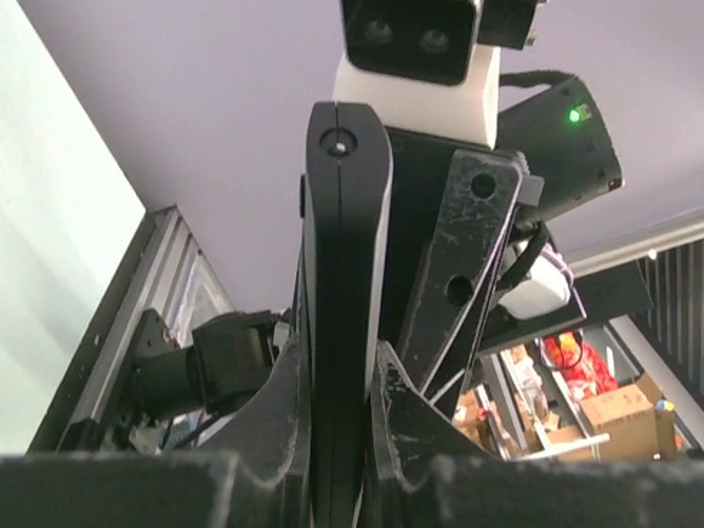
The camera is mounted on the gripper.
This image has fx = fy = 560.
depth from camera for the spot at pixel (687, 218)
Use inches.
I'd say 34.1 inches.

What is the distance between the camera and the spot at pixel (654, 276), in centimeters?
Roughly 448.4 centimeters.

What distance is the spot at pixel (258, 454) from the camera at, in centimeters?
Roughly 7.6 centimeters.

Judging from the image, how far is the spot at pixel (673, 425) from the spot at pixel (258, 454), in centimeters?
It comes to 474.7 centimeters.

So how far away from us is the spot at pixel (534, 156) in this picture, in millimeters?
I'd say 246 millimeters.

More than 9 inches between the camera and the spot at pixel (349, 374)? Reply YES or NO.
NO.

